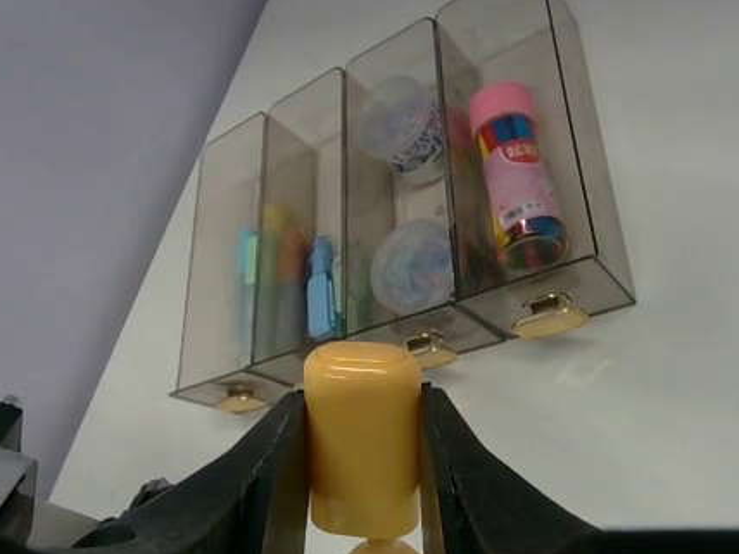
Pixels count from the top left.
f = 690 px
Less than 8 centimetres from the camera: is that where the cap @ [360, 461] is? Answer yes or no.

No.

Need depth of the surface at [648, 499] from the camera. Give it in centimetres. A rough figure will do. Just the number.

32

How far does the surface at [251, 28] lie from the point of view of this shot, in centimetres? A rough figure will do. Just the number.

77

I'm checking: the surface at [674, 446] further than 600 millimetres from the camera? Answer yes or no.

No.

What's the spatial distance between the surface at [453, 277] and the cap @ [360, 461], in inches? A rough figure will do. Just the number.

10

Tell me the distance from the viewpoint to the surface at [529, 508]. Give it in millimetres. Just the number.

81

